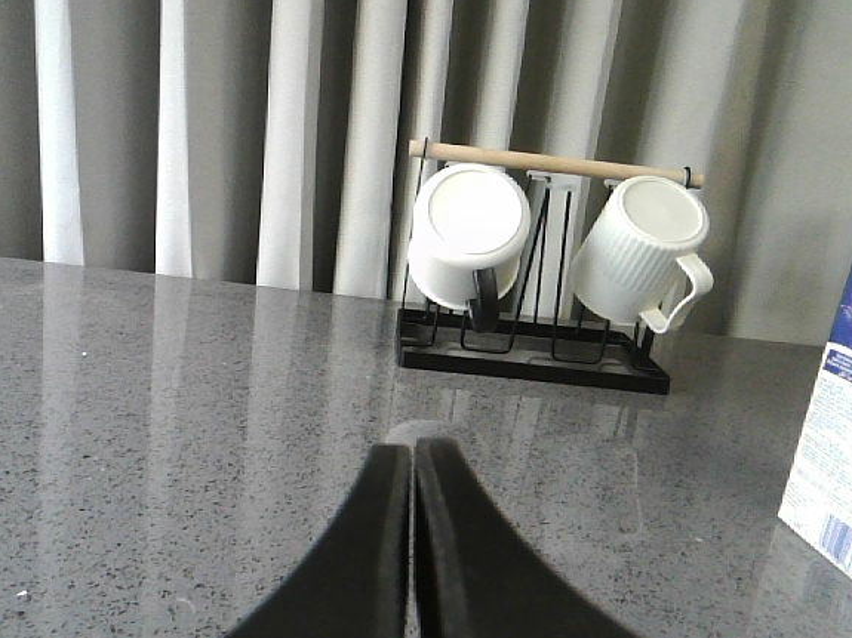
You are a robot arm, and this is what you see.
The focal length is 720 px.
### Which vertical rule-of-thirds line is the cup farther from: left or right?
left

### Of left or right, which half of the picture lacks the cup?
left

